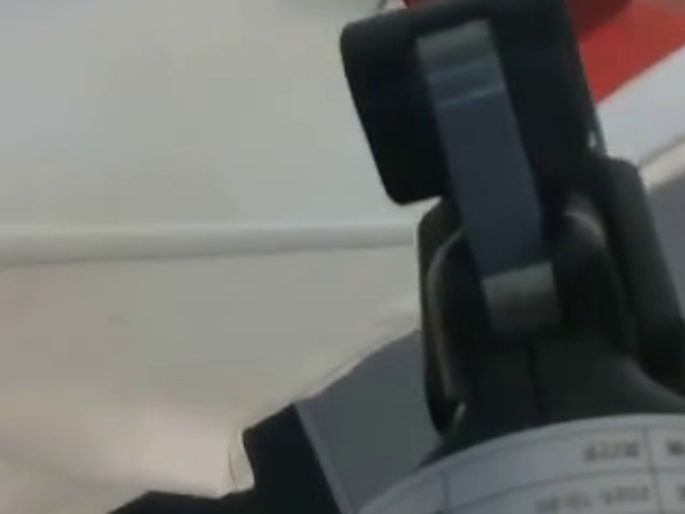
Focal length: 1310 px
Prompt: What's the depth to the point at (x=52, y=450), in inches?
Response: 27.5in

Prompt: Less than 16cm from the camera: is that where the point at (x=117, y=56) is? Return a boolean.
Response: False

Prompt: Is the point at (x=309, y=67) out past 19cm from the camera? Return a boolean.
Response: True

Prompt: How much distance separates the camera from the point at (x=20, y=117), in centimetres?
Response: 33.6cm

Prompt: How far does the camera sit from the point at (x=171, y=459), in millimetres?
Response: 813mm

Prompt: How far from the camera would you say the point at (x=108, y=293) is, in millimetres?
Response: 524mm

